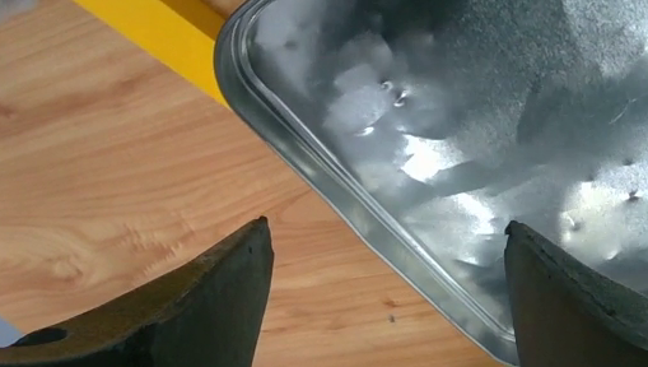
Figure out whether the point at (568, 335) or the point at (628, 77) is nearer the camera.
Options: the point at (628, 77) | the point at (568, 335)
the point at (568, 335)
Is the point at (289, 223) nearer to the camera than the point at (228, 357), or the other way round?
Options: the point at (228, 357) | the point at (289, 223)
the point at (228, 357)
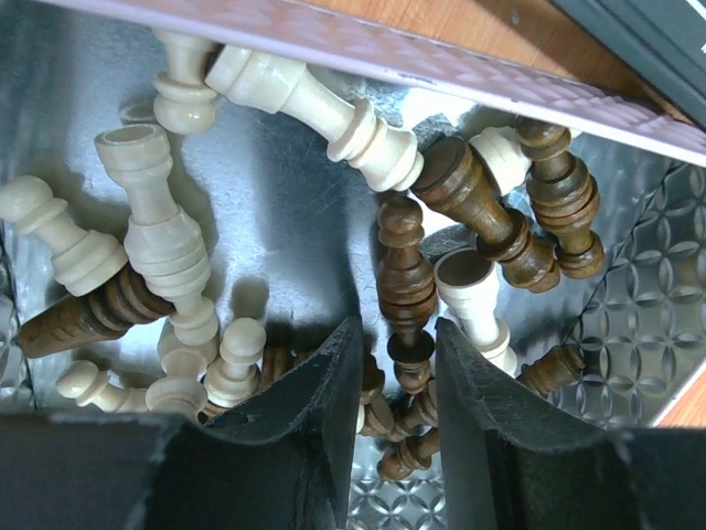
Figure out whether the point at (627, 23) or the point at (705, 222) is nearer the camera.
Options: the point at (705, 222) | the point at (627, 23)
the point at (627, 23)
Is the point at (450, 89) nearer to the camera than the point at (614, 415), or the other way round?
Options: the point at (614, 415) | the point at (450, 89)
the point at (450, 89)
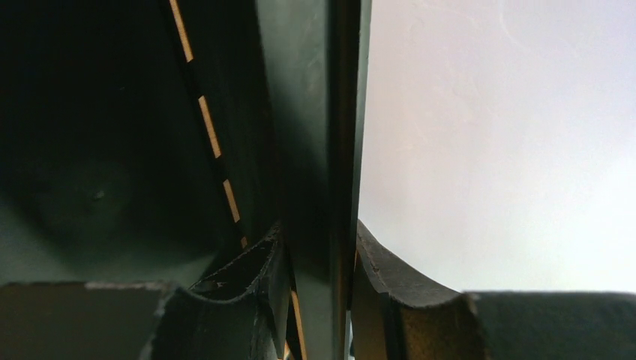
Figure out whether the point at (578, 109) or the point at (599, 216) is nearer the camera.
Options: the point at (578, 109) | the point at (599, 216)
the point at (578, 109)
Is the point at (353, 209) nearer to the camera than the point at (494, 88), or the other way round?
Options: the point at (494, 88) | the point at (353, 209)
the point at (353, 209)
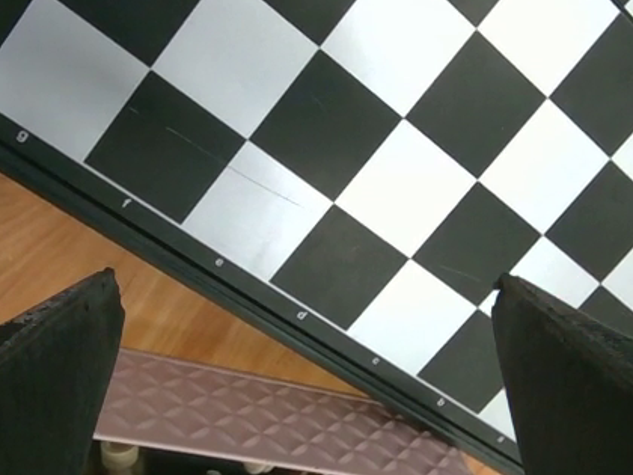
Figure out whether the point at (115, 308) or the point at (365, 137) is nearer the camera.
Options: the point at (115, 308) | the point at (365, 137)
the point at (115, 308)
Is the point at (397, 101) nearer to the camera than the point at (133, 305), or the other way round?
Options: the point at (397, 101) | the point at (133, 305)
the point at (397, 101)
